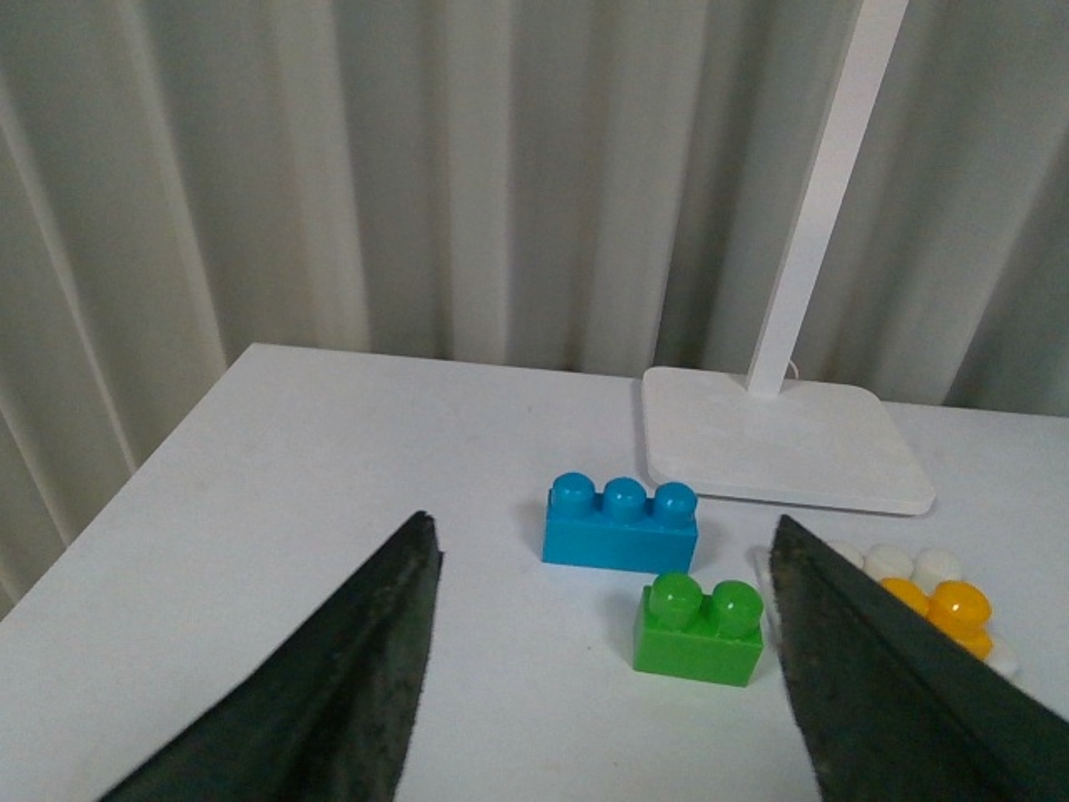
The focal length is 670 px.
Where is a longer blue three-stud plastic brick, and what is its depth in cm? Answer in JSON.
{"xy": [622, 530], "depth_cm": 41.6}
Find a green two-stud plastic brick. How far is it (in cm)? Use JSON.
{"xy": [692, 635], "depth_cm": 35.1}
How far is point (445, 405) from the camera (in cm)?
60.0
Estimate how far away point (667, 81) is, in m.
0.563
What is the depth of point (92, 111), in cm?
62.2
